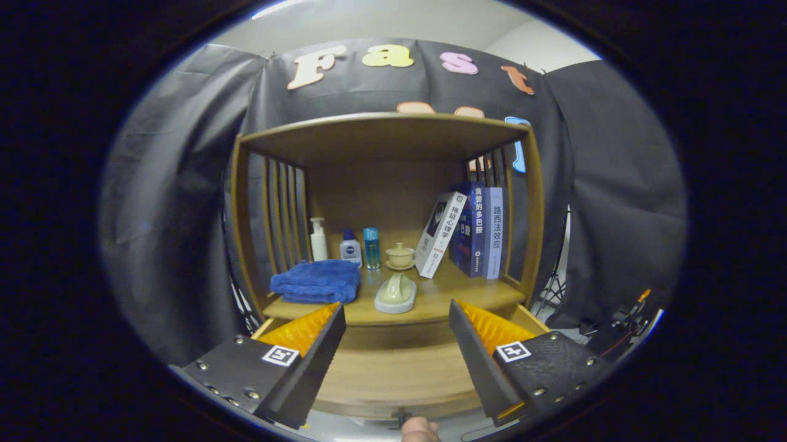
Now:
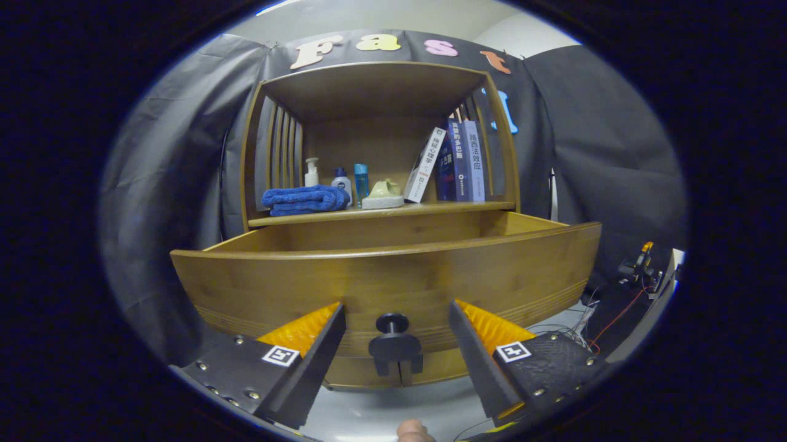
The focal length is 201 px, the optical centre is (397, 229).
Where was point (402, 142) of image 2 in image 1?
[415, 190]
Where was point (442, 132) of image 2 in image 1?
[463, 199]
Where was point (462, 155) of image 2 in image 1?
[482, 229]
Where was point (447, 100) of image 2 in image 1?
[470, 149]
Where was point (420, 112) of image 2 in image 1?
[438, 157]
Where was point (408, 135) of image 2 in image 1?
[422, 184]
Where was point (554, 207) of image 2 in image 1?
[565, 243]
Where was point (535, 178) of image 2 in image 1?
[552, 217]
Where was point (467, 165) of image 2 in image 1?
[486, 242]
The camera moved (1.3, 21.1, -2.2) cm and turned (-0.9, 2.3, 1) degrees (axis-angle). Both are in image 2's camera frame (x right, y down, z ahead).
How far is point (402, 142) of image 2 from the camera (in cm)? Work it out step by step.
Same point in image 1: (415, 190)
Lens distortion: too large to triangulate
Depth by eye ≈ 65.9 cm
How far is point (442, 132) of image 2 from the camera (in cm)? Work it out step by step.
Same point in image 1: (463, 199)
Lens distortion: too large to triangulate
Depth by eye ≈ 49.6 cm
